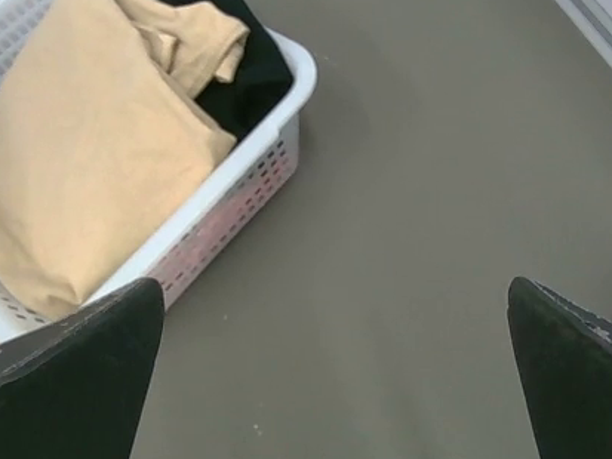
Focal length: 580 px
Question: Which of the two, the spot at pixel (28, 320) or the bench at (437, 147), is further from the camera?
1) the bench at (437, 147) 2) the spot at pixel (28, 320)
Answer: 1)

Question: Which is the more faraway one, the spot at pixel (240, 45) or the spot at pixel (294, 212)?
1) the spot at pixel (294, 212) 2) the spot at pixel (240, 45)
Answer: 1)

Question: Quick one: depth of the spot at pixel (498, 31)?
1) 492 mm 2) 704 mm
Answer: 1)

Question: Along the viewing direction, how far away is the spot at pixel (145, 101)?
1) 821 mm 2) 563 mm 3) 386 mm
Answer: 3)

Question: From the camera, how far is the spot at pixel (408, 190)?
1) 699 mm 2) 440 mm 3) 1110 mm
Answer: 2)

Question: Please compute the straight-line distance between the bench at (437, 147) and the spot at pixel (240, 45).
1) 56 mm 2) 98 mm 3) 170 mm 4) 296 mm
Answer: 3)

